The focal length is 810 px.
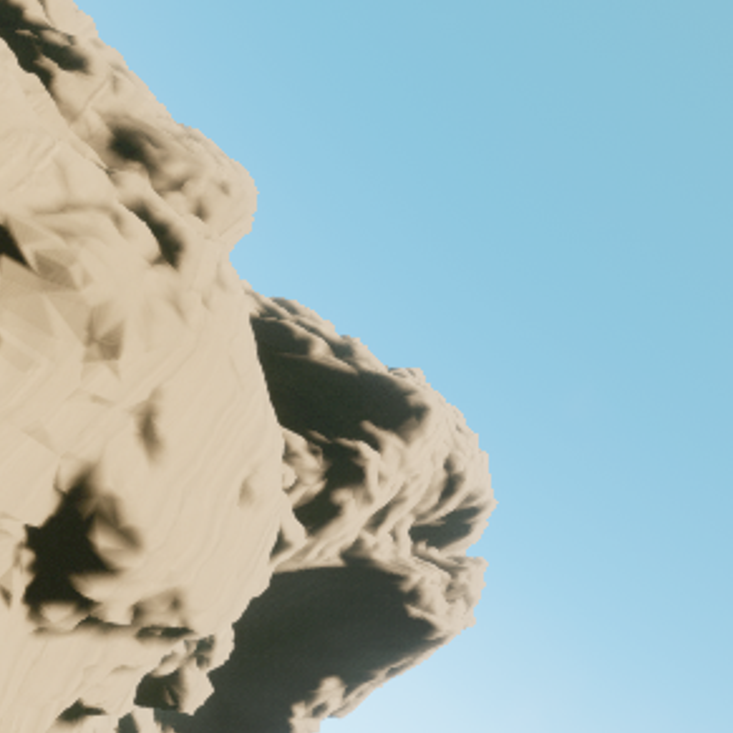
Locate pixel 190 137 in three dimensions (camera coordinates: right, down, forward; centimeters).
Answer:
(-843, -1029, 3941)

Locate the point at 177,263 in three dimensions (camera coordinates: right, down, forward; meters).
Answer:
(-6.22, -3.13, 26.59)

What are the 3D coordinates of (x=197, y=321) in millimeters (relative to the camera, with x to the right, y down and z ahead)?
(-5085, -1173, 24098)

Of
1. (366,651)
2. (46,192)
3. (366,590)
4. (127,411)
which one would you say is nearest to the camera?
(127,411)

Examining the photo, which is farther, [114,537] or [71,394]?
[114,537]

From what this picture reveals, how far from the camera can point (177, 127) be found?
127 ft

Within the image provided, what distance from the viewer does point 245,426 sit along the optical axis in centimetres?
2667

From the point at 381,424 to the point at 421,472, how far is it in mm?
5367

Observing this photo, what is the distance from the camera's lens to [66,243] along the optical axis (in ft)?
71.1

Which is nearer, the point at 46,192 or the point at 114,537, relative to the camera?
the point at 114,537

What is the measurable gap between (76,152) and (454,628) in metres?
38.9

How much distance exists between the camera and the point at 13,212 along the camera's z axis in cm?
2108

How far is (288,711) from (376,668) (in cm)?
706

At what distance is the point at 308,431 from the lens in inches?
1719

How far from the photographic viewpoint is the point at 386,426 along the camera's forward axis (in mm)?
47333

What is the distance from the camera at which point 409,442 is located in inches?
1888

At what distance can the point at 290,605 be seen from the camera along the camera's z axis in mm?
49267

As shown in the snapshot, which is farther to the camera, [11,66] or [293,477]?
[293,477]

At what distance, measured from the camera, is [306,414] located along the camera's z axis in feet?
146

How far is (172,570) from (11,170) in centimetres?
1174

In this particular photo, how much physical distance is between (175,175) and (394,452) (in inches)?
796

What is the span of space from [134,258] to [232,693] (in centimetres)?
3818

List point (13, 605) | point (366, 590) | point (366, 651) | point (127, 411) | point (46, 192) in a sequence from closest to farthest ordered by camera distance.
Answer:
point (13, 605)
point (127, 411)
point (46, 192)
point (366, 590)
point (366, 651)
